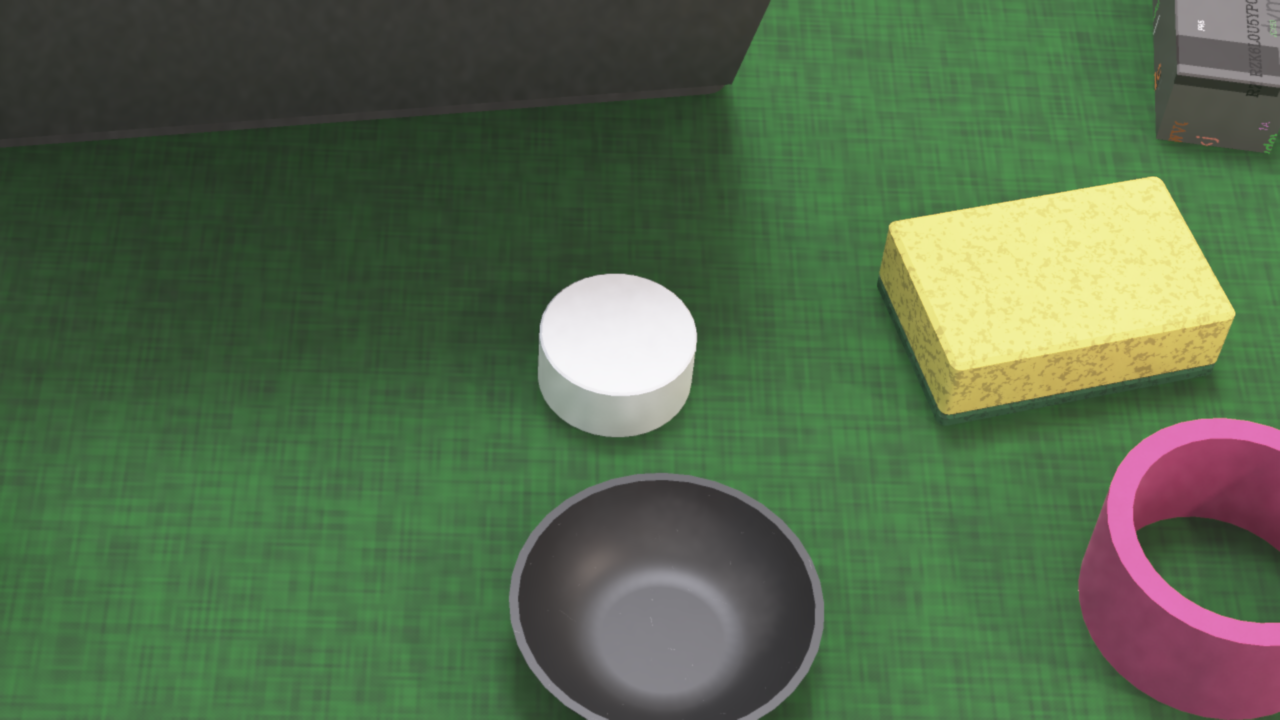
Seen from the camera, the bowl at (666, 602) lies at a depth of 83 cm.
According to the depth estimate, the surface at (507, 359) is 90 cm from the camera.
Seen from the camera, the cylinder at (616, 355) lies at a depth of 87 cm.
